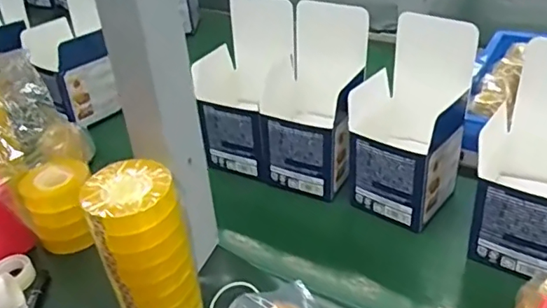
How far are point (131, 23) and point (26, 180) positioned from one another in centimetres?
23.7

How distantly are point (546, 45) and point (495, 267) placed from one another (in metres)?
0.192

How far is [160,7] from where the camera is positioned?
0.361 metres

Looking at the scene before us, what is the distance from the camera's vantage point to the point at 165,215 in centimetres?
37.6

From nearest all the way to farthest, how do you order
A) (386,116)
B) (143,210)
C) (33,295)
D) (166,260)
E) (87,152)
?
(143,210) < (166,260) < (33,295) < (386,116) < (87,152)

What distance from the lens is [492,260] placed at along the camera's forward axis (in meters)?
0.476

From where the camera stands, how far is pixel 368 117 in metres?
0.544

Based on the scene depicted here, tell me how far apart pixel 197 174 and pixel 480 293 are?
0.275m

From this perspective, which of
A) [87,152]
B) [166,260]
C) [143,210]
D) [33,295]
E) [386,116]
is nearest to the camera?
[143,210]

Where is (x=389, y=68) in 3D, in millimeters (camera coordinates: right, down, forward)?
(115, -85, 540)

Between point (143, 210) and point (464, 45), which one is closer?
point (143, 210)

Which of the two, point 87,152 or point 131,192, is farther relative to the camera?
point 87,152

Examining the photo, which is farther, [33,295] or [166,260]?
[33,295]

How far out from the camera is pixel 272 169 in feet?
1.888

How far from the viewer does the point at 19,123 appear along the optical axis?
42.8cm

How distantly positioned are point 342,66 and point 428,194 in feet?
0.523

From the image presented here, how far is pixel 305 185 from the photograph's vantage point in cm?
56.4

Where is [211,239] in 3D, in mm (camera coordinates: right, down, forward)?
(-55, 76, 481)

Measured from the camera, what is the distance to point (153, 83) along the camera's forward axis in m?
0.366

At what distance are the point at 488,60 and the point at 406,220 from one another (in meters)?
0.285

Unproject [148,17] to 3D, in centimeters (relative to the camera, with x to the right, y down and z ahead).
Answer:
(-8.0, -8.7, 34.6)

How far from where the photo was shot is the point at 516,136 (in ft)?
1.593

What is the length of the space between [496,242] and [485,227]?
0.054 feet
